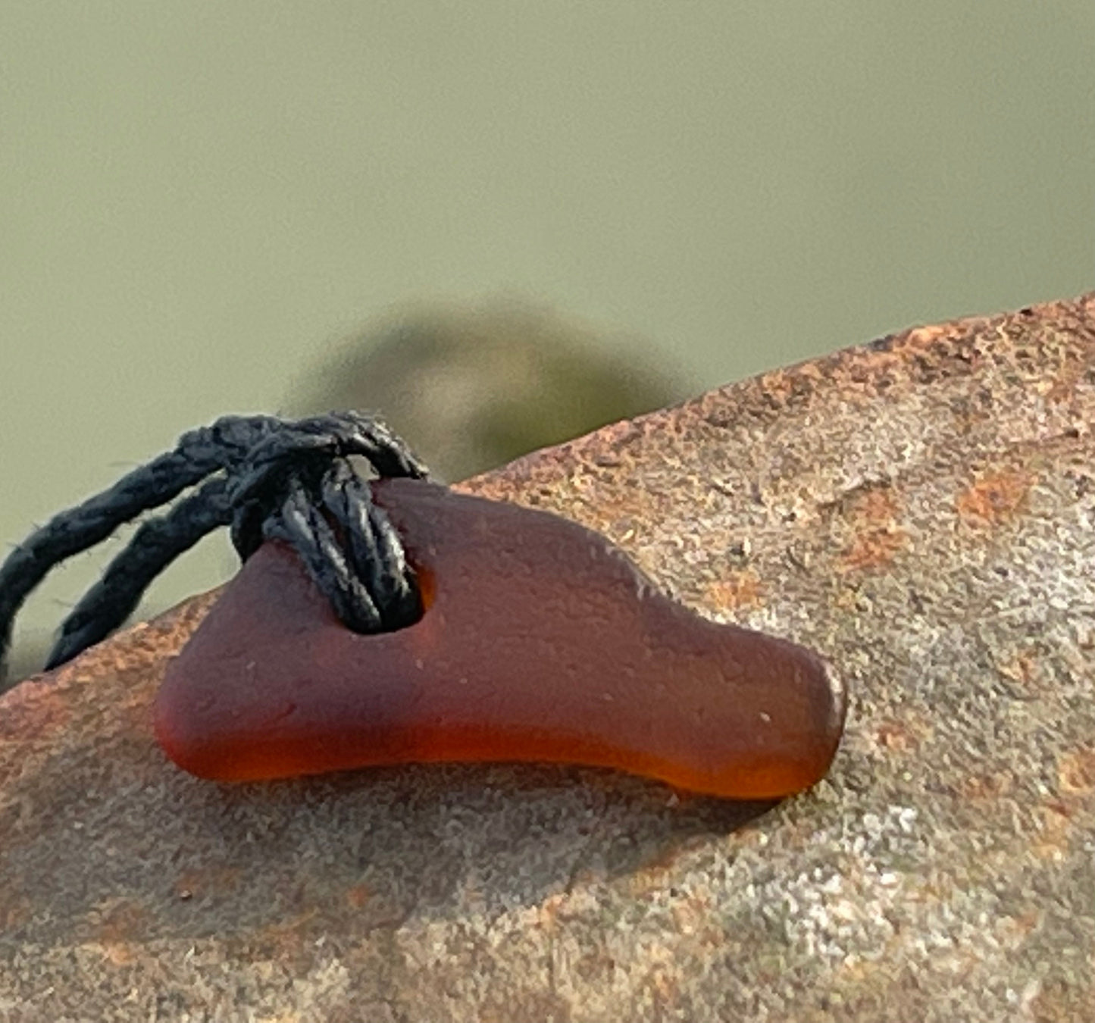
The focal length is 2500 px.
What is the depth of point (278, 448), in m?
0.105
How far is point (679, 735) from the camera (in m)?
0.097
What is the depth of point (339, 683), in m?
0.099
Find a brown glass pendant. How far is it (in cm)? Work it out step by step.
Location: (495, 665)
Edge pixels: (183, 654), (840, 686)
Span in pixels = √((840 − 183)² + (686 − 654)²) = 658 px
Physical span ≈ 2.6 cm
Depth = focal length × physical span ÷ span in pixels = 2500 × 2.6 ÷ 658 = 9.9 cm
